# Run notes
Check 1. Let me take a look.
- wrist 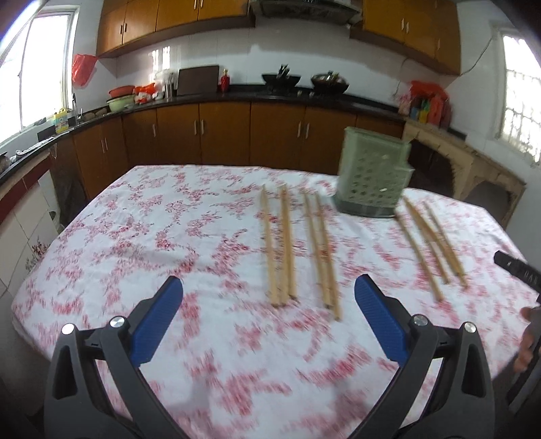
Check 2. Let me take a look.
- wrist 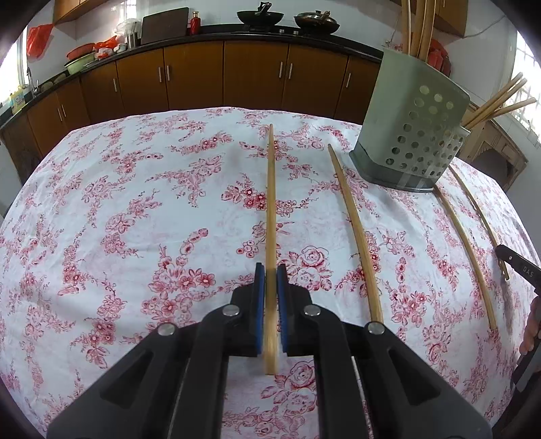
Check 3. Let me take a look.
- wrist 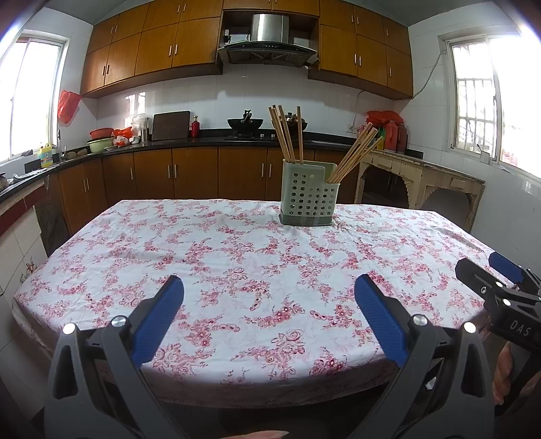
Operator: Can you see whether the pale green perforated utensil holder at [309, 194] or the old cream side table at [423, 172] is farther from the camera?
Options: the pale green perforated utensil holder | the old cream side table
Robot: the old cream side table
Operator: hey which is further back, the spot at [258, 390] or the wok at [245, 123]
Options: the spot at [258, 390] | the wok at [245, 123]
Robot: the wok at [245, 123]
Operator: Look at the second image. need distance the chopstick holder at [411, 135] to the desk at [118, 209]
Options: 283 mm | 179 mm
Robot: 283 mm
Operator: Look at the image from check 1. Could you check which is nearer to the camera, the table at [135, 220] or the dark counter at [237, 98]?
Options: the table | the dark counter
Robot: the table
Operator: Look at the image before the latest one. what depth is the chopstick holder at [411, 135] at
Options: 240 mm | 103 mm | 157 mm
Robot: 157 mm
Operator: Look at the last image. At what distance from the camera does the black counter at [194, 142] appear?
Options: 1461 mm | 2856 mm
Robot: 1461 mm
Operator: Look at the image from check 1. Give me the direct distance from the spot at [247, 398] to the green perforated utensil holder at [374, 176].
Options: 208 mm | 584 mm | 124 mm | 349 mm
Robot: 349 mm
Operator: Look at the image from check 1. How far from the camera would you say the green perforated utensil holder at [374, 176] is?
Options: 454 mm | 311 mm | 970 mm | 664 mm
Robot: 311 mm
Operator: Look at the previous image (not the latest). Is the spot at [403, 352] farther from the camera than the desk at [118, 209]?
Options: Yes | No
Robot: No
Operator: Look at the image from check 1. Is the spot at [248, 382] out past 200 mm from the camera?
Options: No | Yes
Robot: No
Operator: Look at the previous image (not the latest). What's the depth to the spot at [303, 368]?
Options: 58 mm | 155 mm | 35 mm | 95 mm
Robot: 95 mm
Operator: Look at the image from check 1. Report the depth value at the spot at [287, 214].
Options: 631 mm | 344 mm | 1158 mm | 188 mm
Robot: 344 mm
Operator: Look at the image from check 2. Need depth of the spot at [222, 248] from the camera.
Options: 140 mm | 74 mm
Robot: 140 mm
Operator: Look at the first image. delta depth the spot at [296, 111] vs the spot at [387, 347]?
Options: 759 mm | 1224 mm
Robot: 1224 mm
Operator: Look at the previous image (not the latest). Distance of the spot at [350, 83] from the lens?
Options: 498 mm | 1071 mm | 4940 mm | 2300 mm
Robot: 1071 mm
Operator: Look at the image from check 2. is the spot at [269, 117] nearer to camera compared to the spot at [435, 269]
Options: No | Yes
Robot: No
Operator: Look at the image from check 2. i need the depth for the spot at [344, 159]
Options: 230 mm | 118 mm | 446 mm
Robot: 230 mm
